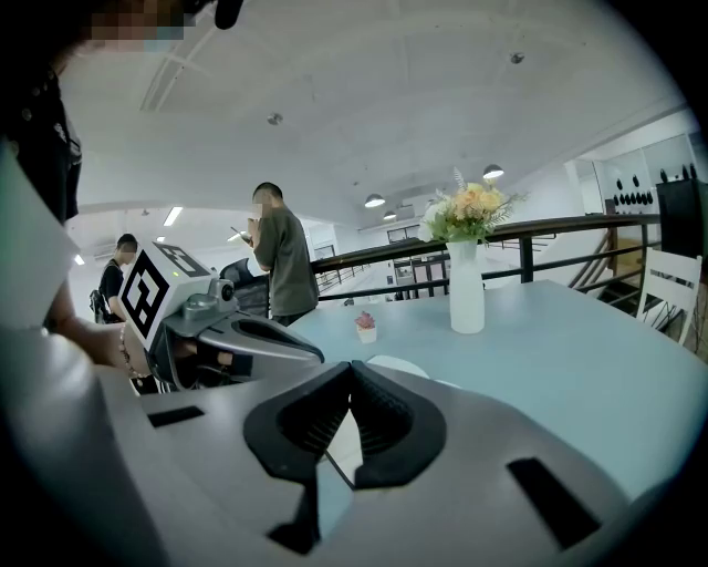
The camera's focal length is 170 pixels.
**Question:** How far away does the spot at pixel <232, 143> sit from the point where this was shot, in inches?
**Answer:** Maybe 61.6 in.

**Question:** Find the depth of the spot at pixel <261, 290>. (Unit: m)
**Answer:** I'd estimate 0.992 m.

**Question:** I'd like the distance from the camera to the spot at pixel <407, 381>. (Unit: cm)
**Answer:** The depth is 7.3 cm.

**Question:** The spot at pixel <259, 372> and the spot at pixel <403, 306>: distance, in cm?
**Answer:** About 62.0 cm, straight-line.

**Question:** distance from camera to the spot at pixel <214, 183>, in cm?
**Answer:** That's 172.8 cm.

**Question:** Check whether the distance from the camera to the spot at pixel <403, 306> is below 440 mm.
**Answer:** no

